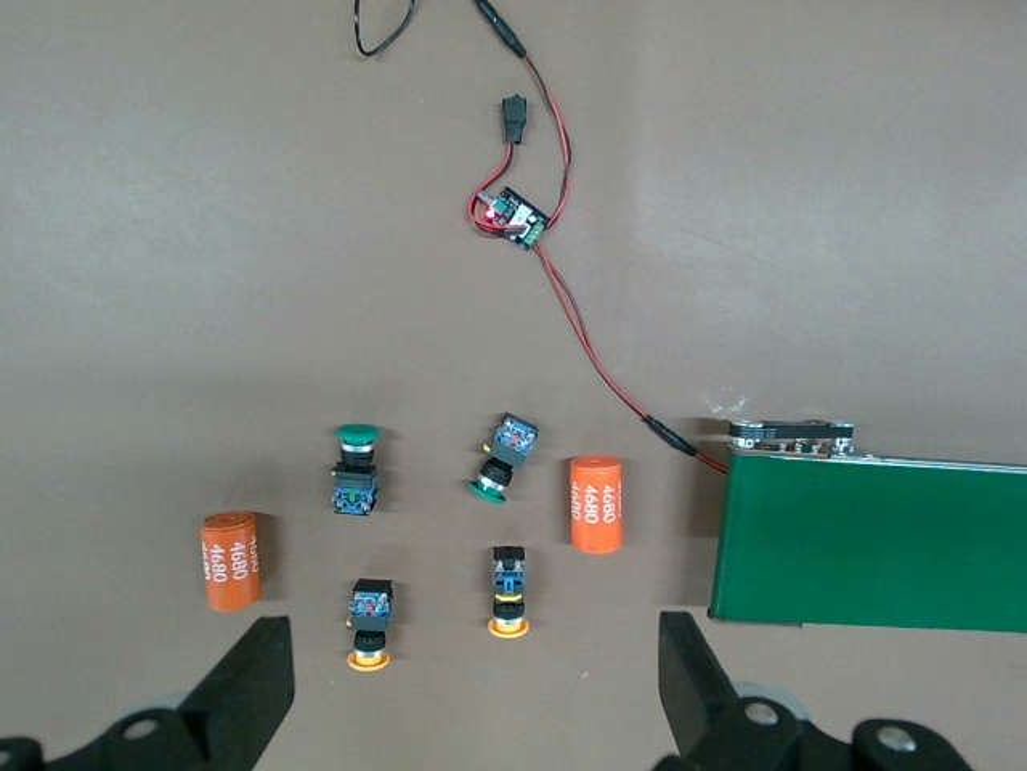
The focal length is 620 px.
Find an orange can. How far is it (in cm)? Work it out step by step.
Position in the image: (230, 534)
Edges: (227, 513), (234, 609)
Size in the image = sqrt((234 - 227)^2 + (609 - 513)^2) = 96 px
Physical size: about 8.6 cm
Depth = focal length * physical size / size in the image = 620 * 8.6 / 96 = 55.5 cm
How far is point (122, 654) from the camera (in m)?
0.603
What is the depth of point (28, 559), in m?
0.585
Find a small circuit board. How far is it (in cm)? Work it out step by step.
Position in the image: (511, 212)
Edges: (492, 200), (538, 235)
Size in the image = sqrt((538 - 492)^2 + (235 - 200)^2) = 58 px
Physical size: about 5.0 cm
Depth = focal length * physical size / size in the image = 620 * 5.0 / 58 = 53.4 cm
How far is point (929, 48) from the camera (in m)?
0.547
